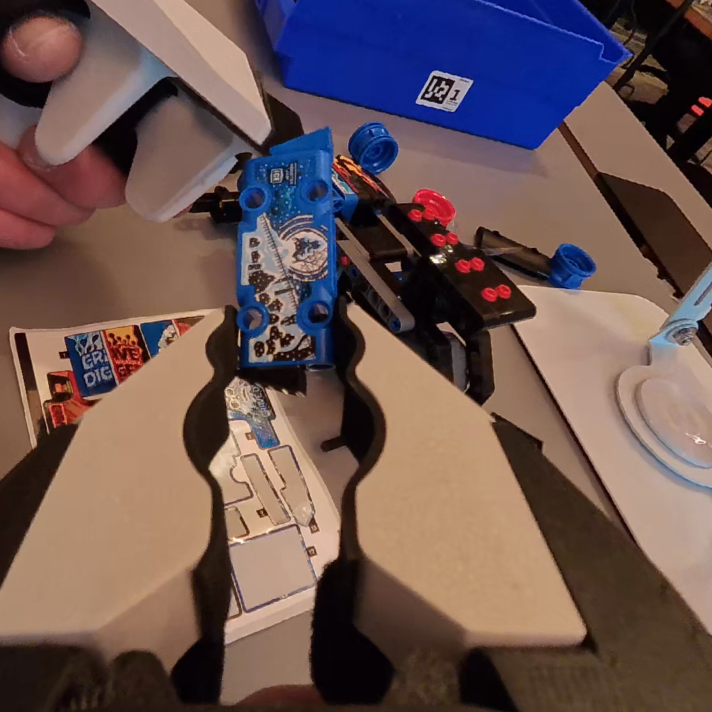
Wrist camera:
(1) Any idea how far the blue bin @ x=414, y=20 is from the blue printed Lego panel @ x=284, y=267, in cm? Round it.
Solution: Looks like 37 centimeters.
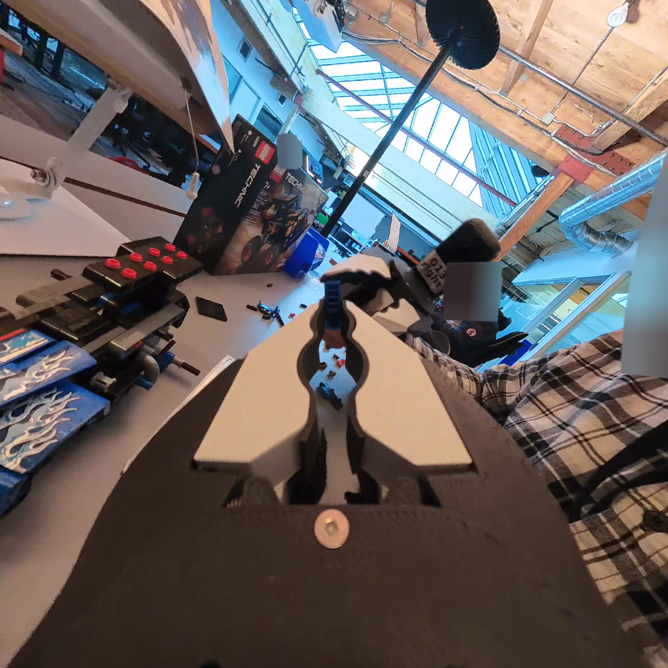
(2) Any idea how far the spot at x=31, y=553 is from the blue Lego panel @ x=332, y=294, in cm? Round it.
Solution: Looks like 16 centimeters.
